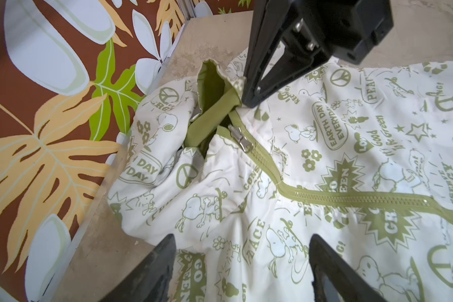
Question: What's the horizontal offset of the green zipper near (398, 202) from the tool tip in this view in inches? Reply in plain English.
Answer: 6.7 in to the right to line up with the green zipper near (398, 202).

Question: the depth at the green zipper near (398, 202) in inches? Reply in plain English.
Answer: Looks like 7.3 in.

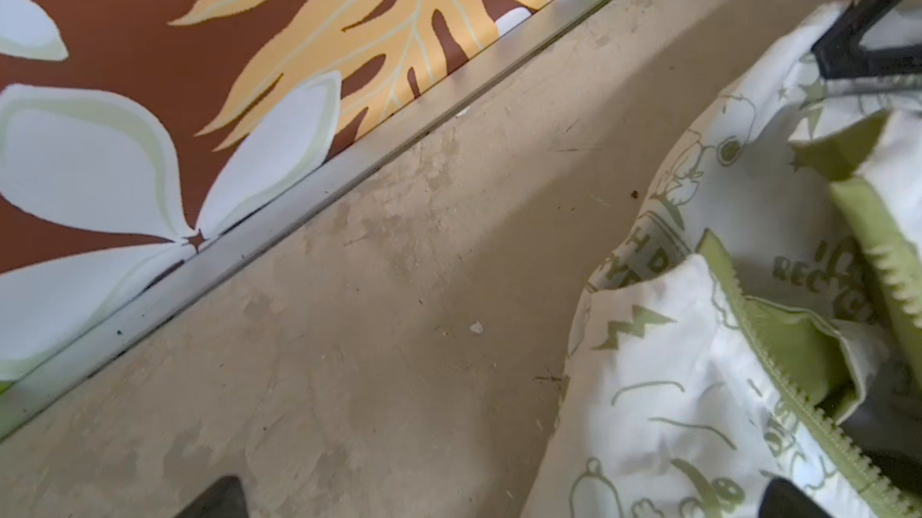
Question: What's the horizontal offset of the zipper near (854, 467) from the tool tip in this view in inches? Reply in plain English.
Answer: 3.7 in to the right to line up with the zipper near (854, 467).

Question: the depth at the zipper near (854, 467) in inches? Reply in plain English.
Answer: Looks like 5.4 in.

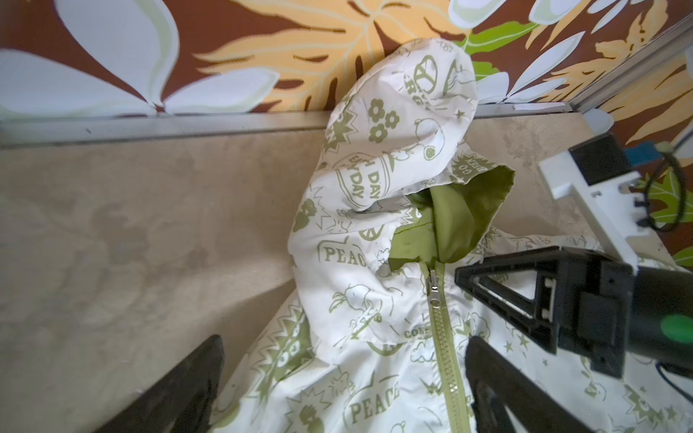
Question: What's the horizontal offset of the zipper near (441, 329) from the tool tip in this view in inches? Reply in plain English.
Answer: 3.3 in to the right to line up with the zipper near (441, 329).

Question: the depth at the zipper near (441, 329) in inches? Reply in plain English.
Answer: Looks like 8.3 in.

